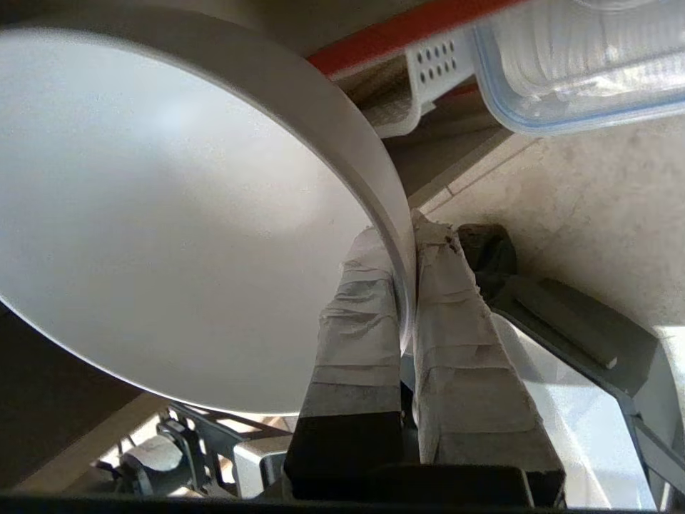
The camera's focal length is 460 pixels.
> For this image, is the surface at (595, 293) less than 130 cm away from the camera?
Yes
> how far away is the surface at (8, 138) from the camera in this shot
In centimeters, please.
About 13.8 cm
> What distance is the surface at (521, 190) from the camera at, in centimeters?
About 64.9 cm
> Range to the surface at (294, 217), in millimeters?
About 183 mm
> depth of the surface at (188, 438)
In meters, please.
About 0.651 m
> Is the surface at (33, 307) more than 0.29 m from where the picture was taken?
No
